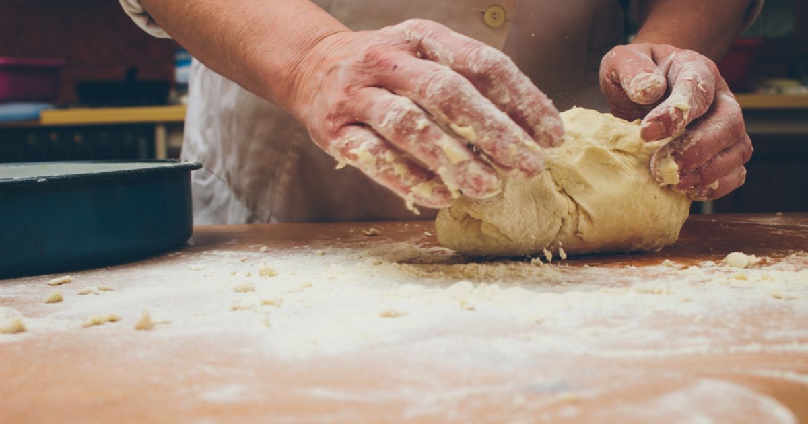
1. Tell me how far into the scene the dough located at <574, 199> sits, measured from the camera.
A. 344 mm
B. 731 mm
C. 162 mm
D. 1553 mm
B. 731 mm
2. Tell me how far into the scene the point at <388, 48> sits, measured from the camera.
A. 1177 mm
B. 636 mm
B. 636 mm
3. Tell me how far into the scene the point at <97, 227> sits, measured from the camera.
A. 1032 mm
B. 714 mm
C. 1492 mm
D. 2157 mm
B. 714 mm
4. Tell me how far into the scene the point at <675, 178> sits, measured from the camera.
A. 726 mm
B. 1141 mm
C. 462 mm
A. 726 mm
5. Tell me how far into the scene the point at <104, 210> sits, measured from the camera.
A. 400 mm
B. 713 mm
B. 713 mm
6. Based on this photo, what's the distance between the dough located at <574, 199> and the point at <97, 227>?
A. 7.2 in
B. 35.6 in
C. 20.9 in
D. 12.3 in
D. 12.3 in
